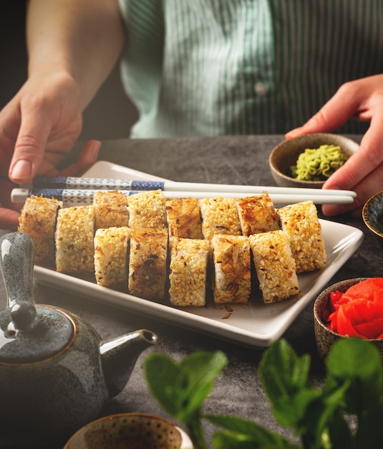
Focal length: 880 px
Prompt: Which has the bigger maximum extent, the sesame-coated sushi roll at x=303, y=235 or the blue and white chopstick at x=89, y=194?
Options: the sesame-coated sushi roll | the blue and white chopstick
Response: the blue and white chopstick

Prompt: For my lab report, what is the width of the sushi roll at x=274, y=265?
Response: 2 centimeters

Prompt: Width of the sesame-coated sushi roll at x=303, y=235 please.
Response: 2 centimeters

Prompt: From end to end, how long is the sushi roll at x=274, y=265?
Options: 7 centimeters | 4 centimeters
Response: 4 centimeters

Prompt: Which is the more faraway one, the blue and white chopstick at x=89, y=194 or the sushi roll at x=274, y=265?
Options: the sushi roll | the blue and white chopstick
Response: the blue and white chopstick

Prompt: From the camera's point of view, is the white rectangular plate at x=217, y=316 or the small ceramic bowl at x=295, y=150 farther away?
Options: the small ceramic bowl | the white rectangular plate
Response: the small ceramic bowl

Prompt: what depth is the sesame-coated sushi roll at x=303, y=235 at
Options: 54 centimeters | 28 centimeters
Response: 54 centimeters

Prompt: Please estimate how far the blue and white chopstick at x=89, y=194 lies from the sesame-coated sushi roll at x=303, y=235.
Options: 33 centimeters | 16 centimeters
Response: 16 centimeters

